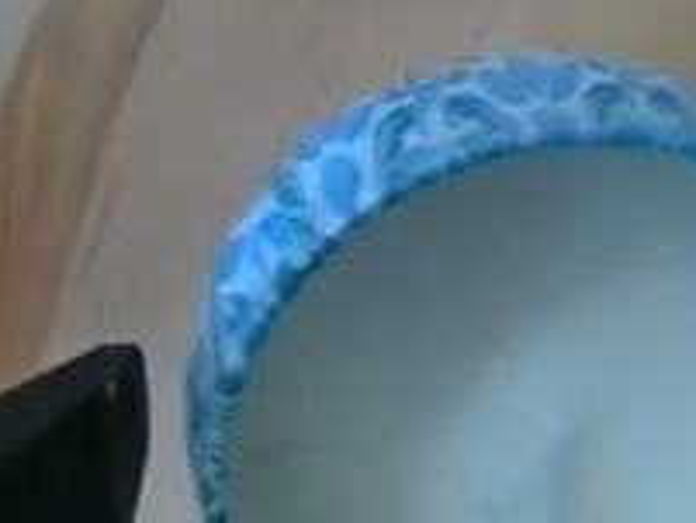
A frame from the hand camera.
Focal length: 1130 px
Say how far point 476,486 is from point 507,400. (in centimetres) No need to be exact. Reply in plain English.
The direct distance between point 476,486 and point 507,400 works out to 1 cm.
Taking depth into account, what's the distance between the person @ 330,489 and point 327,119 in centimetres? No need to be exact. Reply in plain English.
I can't find the person in this picture.
Which is farther away in this picture, point 434,271 or point 136,133? Reply in plain English.
Seen from the camera, of point 434,271 and point 136,133 the further one is point 136,133.
Please report the distance between the lens and the small blue patterned bowl @ 548,431. (in centimetres) No need to be exact. Reply in plain English.
The camera sees the small blue patterned bowl @ 548,431 at a depth of 10 cm.
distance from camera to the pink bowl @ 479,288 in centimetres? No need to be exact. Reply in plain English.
I'd need a view that shows the pink bowl, and this one doesn't.
